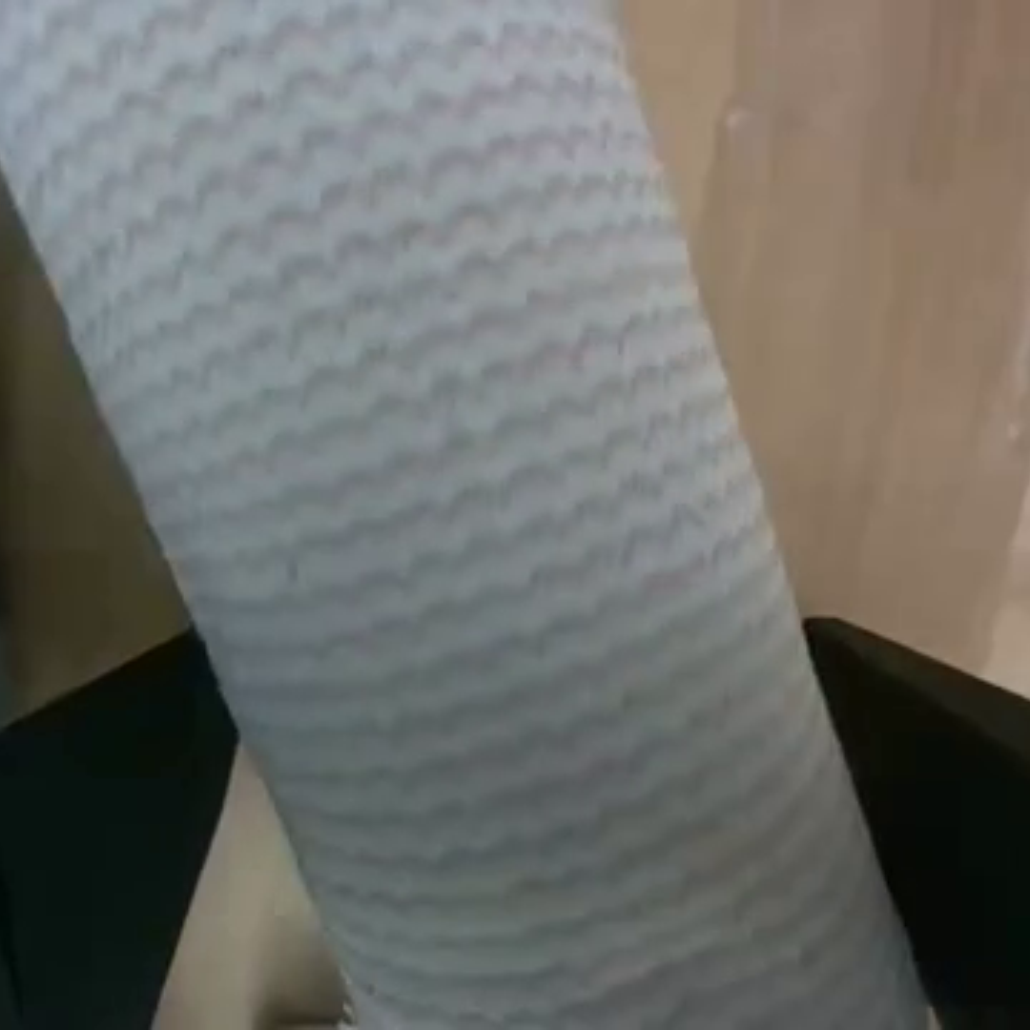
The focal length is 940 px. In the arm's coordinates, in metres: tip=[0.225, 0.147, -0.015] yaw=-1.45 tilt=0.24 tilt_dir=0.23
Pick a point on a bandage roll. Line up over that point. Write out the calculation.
Bandage roll: at (433, 490)
Spot straight below the gripper: (543, 673)
Gap right in the image: about -0.011 m
Gap up in the image: about 0.025 m
Image right, in the arm's axes = (cos(yaw), sin(yaw)) = (cos(-1.45), sin(-1.45)) = (0.121, -0.993)
Image up, in the arm's axes = (-sin(yaw), cos(yaw)) = (0.993, 0.121)
Move = gap right * image right + gap up * image up = -0.011 * (0.121, -0.993) + 0.025 * (0.993, 0.121) = (0.023, 0.014) m
New position = tip + move = (0.225, 0.147) + (0.023, 0.014) = (0.248, 0.161) m
Length of the move = sqrt(0.023^2 + 0.014^2) = 0.027 m
Lined up already (within 0.02 m)? 0.027 >= 0.02, so no
